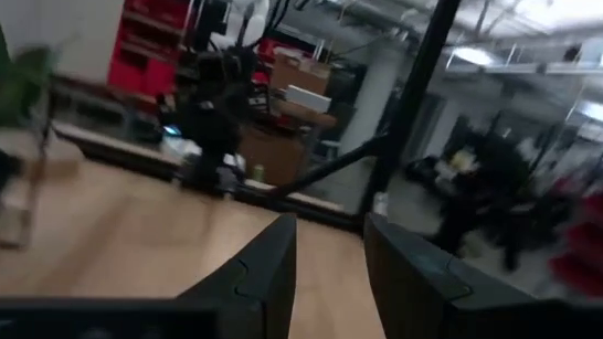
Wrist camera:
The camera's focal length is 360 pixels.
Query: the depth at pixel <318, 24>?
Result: 14.6 feet
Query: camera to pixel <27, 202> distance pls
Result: 1.6 feet
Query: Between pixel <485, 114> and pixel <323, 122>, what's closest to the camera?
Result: pixel <323, 122>
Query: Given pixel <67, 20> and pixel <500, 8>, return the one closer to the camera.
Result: pixel <67, 20>
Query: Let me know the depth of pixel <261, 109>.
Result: 1.9 feet
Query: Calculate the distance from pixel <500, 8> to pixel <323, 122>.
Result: 9.6 feet
